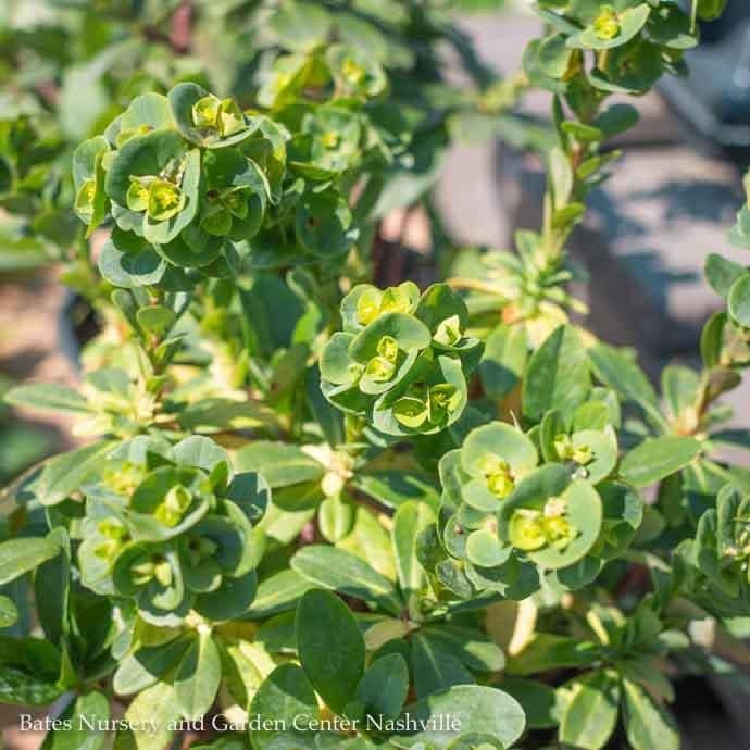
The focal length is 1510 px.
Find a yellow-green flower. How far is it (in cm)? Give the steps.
Position in the image: (217, 115)
Opposite edges: (192, 108), (244, 123)
Size in pixels = sqrt((244 - 192)**2 + (123 - 108)**2) = 54 px
Actual size ~ 1.8 cm
Distance = focal length * actual size / size in pixels = 1510 * 1.8 / 54 = 50.3 cm
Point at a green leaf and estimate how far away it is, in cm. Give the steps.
Position in the image: (329, 647)
Opposite edges: (316, 589), (342, 710)
Size in pixels = sqrt((342 - 316)**2 + (710 - 589)**2) = 124 px
Actual size ~ 4.4 cm
Distance = focal length * actual size / size in pixels = 1510 * 4.4 / 124 = 53.6 cm
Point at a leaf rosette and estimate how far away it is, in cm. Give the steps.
Position in the image: (174, 529)
Opposite edges: (107, 469), (250, 601)
Size in pixels = sqrt((250 - 107)**2 + (601 - 469)**2) = 195 px
Actual size ~ 6.5 cm
Distance = focal length * actual size / size in pixels = 1510 * 6.5 / 195 = 50.3 cm
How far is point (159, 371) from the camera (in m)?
0.62
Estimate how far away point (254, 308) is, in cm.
70.8
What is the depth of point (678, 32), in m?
0.58
